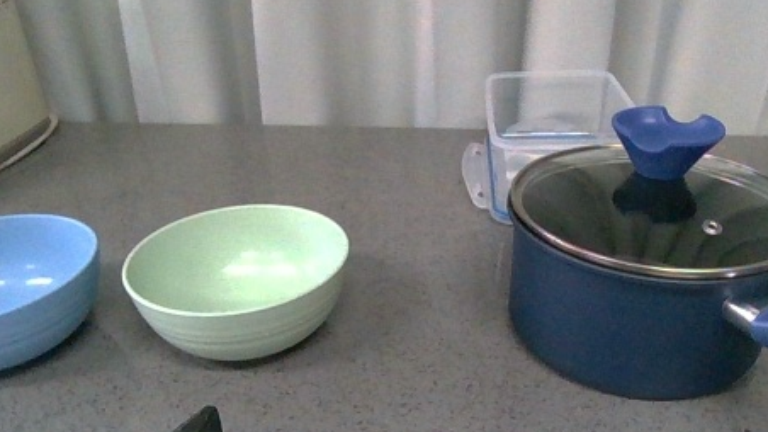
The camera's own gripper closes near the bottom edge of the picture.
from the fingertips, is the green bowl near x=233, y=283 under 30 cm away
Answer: No.
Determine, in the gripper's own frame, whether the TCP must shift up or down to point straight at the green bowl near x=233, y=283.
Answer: Down.
